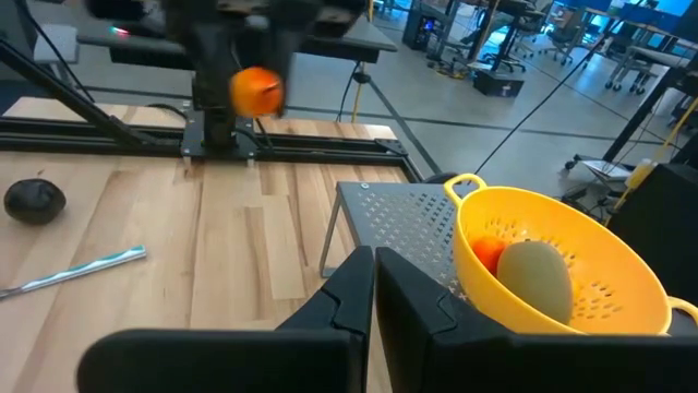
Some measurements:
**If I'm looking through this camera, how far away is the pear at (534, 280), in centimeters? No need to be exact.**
~26 centimeters.

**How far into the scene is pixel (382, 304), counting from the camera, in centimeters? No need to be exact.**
~9 centimeters.

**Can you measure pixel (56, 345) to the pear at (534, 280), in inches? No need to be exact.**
~17 inches.

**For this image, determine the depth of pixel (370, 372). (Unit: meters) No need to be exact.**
~0.39 meters.

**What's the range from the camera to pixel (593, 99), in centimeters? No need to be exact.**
~499 centimeters.

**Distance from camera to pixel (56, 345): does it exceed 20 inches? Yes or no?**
No.

